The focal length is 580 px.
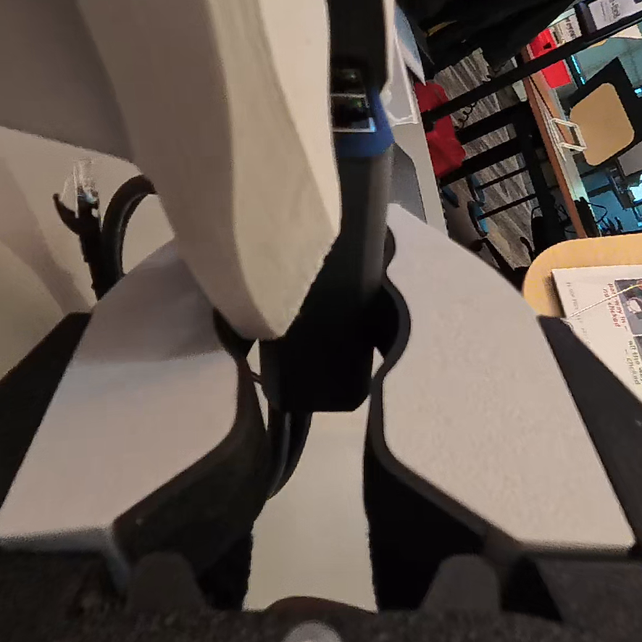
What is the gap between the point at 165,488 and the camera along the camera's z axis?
6.9 cm

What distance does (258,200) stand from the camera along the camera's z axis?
2.50 inches

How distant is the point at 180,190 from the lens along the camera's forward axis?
62 millimetres

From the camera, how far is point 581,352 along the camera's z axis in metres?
0.088

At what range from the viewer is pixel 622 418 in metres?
0.079

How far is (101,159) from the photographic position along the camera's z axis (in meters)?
0.269

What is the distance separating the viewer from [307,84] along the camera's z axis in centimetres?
6.0

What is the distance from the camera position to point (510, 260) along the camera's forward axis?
4082mm
